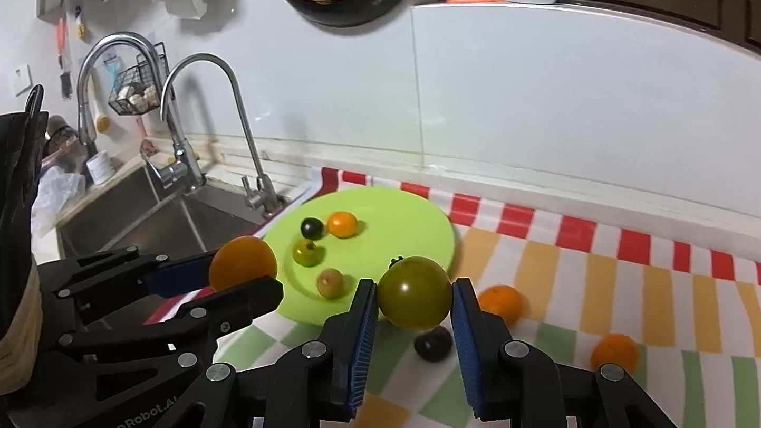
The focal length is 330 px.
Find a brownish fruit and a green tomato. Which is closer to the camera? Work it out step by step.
Brownish fruit: at (330, 282), depth ≈ 28.7 cm
Green tomato: at (416, 300), depth ≈ 11.0 cm
Depths: 11.0 < 28.7
Closer to the camera: green tomato
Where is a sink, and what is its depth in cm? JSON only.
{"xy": [146, 218], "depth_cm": 49.4}
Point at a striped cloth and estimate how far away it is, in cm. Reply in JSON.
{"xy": [647, 292], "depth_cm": 25.9}
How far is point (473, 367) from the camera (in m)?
0.08
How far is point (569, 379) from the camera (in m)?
0.07
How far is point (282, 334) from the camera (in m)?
0.26
